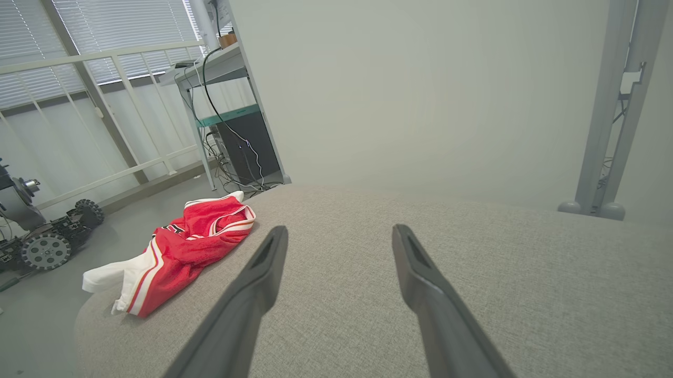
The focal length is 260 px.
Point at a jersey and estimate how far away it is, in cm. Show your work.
Location: (183, 247)
Endpoints: (121, 290), (246, 204)
Size in pixels = sqrt((246 - 121)^2 + (290 - 204)^2) = 152 px
Real size ≈ 20.8 cm
Depth = focal length * real size / size in pixels = 260 * 20.8 / 152 = 35.6 cm
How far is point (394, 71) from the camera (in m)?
0.629
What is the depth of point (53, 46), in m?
1.545
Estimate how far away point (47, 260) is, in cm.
123.0
